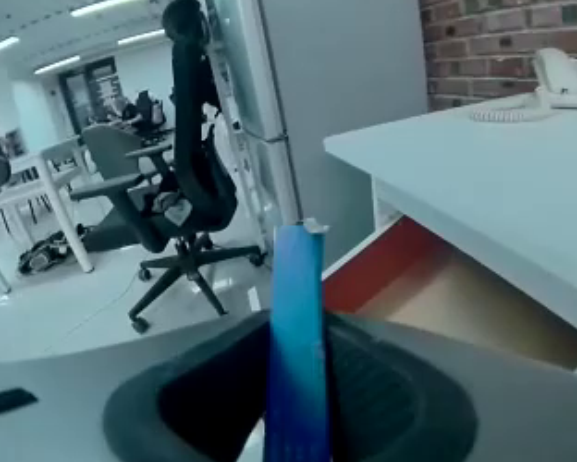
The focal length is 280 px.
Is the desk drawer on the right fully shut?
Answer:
No, it's pulled open.
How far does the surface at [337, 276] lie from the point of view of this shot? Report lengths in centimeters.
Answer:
roughly 39.6 centimetres
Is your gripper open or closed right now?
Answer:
It looks closed around a slim blue object.
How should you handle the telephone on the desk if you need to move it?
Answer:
Lift it gently by its base, keeping the handset in place and the coiled cord from snagging.
